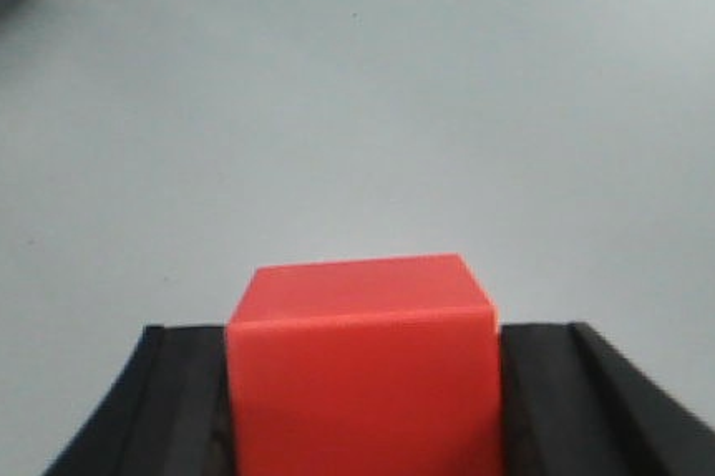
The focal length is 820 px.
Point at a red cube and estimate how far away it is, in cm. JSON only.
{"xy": [365, 360], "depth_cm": 10.0}
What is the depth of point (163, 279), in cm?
121.3
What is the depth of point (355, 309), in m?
0.10
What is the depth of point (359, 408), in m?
0.10
